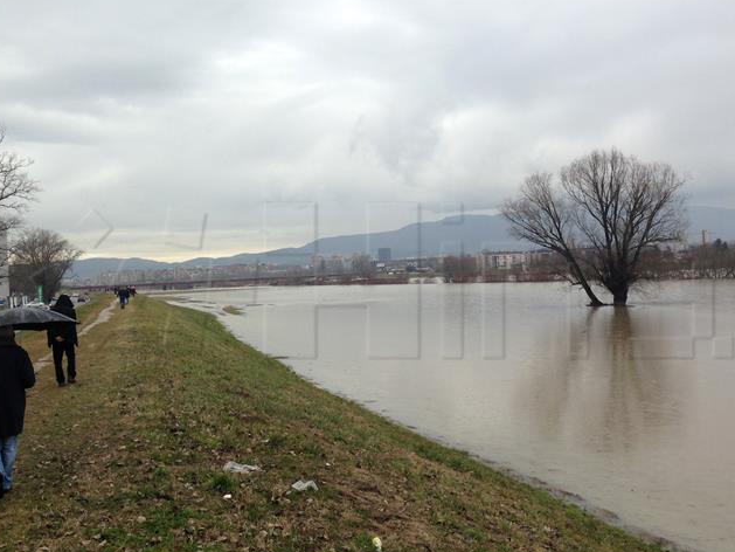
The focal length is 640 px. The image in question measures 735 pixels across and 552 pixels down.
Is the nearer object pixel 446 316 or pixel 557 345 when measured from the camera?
pixel 557 345

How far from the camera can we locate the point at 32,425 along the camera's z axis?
1157 centimetres

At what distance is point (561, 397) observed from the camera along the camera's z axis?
897 inches

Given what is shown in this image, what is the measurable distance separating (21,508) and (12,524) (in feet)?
1.70

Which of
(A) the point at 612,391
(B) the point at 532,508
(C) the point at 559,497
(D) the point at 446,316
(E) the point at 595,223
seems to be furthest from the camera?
(E) the point at 595,223

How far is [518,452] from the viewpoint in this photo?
52.5 ft

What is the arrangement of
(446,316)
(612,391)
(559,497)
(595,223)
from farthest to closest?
1. (595,223)
2. (446,316)
3. (612,391)
4. (559,497)

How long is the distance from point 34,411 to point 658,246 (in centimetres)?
7382

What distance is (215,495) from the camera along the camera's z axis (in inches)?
304

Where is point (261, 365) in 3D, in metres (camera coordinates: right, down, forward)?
(-4.59, 3.88, 27.49)

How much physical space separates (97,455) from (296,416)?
5.01 m

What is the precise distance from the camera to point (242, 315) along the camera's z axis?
76194 millimetres

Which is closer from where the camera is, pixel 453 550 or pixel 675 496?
pixel 453 550

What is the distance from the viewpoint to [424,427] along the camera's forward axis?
18.5 metres

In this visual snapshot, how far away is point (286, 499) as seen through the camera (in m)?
7.86

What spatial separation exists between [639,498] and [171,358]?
45.5 feet

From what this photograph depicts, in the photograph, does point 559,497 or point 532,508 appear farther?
point 559,497

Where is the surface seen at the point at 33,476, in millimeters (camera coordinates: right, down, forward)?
(-4536, 2724, 8590)

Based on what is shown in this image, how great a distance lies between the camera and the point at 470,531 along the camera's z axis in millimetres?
8199

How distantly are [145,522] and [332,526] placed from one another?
2.04 metres

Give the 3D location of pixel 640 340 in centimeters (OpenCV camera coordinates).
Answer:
(1703, 406, 3986)

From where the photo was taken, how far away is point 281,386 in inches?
803

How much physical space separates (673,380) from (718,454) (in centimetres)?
1118
